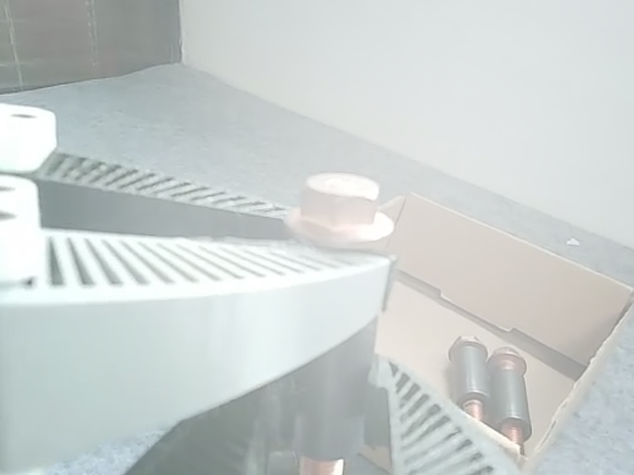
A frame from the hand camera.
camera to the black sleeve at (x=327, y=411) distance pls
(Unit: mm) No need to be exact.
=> 114 millimetres
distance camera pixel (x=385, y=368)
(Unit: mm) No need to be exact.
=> 116 millimetres
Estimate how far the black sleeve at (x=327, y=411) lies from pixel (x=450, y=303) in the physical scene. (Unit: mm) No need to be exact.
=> 254 millimetres
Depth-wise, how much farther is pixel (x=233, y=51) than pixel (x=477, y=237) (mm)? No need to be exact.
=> 346 millimetres
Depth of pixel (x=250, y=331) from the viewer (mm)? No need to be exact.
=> 74 millimetres
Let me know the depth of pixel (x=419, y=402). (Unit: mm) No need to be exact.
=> 104 millimetres
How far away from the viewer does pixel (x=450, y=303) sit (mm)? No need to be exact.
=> 354 millimetres
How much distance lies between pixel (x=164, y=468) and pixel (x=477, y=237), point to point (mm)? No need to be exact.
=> 281 millimetres
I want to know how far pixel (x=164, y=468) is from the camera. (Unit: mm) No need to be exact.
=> 87 millimetres
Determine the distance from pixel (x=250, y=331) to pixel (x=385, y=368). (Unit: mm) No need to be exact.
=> 49 millimetres
